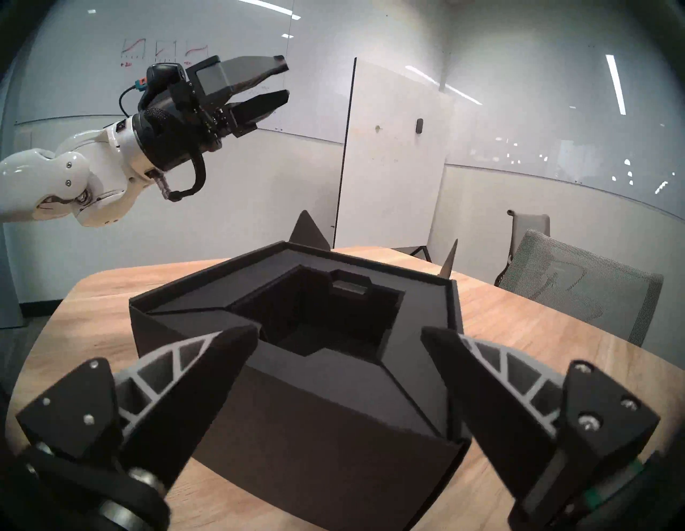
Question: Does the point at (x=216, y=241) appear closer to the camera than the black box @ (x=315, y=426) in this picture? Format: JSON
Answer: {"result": false}

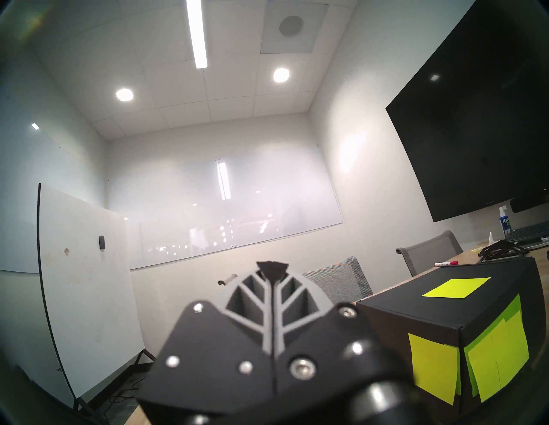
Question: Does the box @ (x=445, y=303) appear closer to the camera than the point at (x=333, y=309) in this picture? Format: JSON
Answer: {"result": false}

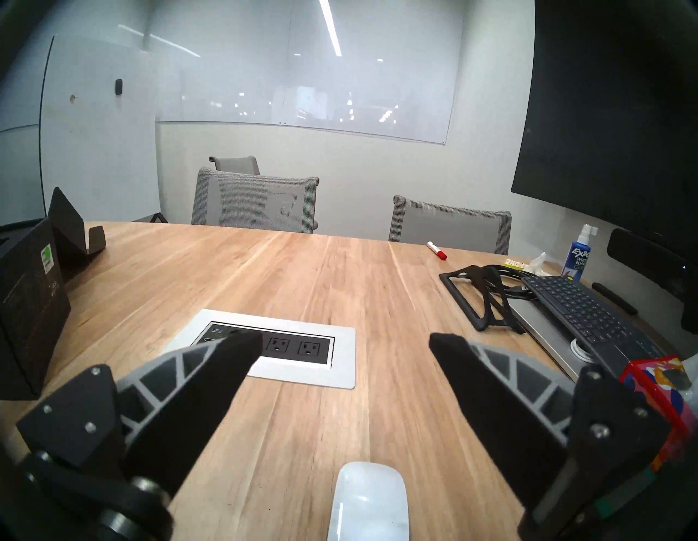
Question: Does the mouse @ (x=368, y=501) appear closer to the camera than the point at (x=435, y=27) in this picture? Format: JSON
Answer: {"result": true}

